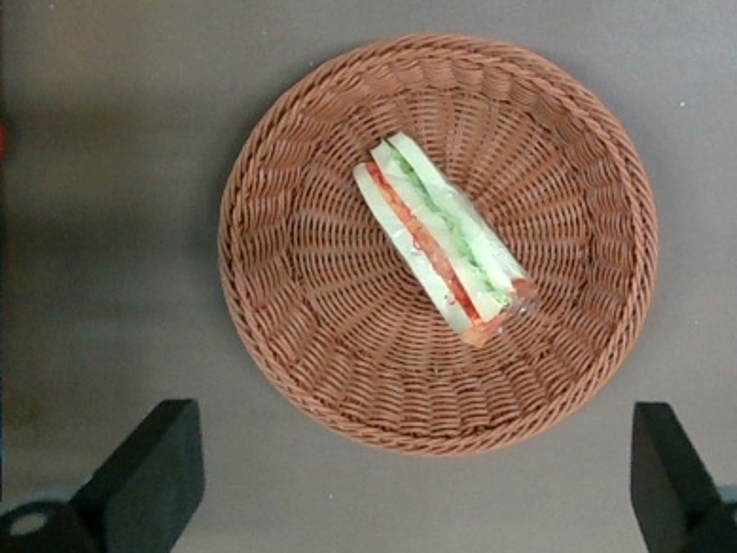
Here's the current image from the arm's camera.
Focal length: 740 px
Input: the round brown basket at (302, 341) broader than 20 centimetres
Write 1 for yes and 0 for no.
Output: 1
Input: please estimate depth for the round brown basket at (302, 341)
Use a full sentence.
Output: In camera coordinates, the round brown basket at (302, 341) has a depth of 0.526 metres.
